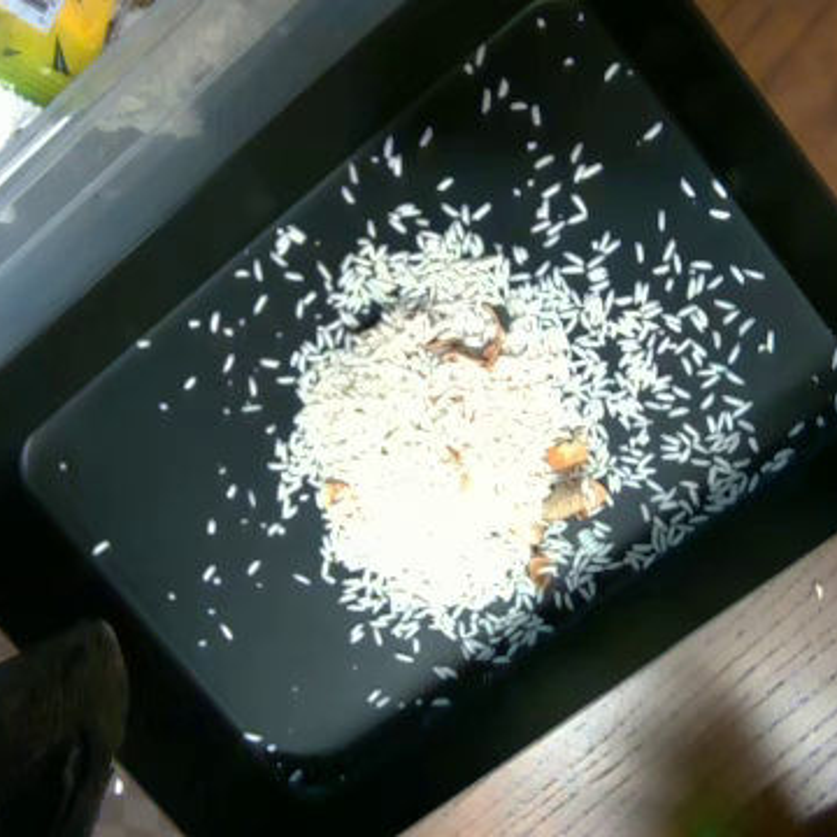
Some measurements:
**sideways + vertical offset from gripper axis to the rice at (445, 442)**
left: 0.6in and down: 1.6in

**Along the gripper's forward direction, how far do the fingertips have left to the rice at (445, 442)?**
about 5.9in

